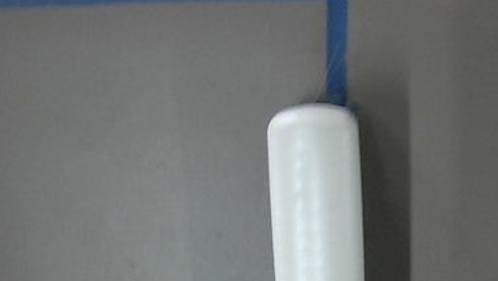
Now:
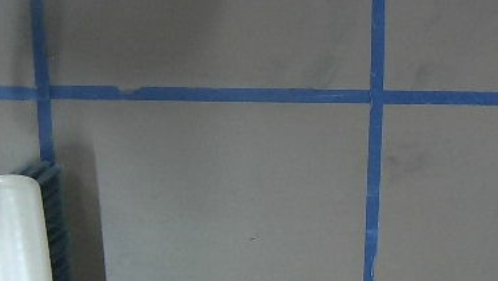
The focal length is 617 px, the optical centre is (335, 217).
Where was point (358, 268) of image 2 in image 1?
out of view
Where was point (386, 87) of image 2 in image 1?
out of view
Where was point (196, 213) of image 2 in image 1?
out of view
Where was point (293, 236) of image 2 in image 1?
out of view
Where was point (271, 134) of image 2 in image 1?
out of view
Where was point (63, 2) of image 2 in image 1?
out of view
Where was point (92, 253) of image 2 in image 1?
[394, 239]
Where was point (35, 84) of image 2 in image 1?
out of view
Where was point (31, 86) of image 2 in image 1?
out of view
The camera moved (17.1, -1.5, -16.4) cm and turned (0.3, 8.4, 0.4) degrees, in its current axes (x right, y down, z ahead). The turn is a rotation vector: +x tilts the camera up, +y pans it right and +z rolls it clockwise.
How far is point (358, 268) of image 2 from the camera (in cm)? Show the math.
Same point in image 1: out of view, so can't triangulate
Estimated depth: about 48.6 cm
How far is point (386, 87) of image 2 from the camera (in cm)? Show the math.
Same point in image 1: out of view, so can't triangulate
Estimated depth: about 45.6 cm
